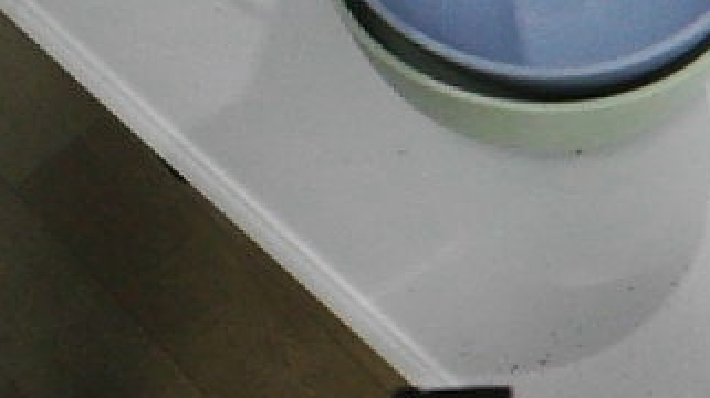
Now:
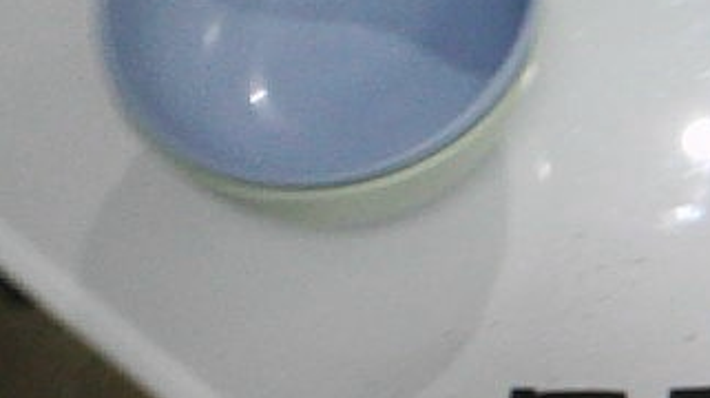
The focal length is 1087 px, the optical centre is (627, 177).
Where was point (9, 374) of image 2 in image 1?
[185, 237]
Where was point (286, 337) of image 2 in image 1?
[475, 277]
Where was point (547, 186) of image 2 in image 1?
out of view
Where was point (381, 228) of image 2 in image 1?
[570, 175]
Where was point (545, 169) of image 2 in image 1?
out of view
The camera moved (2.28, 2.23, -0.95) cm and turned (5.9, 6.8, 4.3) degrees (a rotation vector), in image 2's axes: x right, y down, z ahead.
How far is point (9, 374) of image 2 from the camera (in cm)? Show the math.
Same point in image 1: (185, 237)
Lens distortion: too large to triangulate
Depth ≈ 109.8 cm
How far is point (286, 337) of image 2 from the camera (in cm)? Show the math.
Same point in image 1: (475, 277)
Lens distortion: small
With the camera's turn undone = (475, 277) rotated by (-5.9, -6.8, -4.3) degrees = (350, 412)
Parallax in y = 412 - 337 = 75 px
Pixels from centre = 412 - 177 = 235 px
Depth = (focal length * move down - pixels from centre * move ahead) / parallax = (1087 * 2.23 - 235 * (-0.95)) / 75 = (2424.01 - (-223.25)) / 75 = 2647.26 / 75 = 35.3 cm
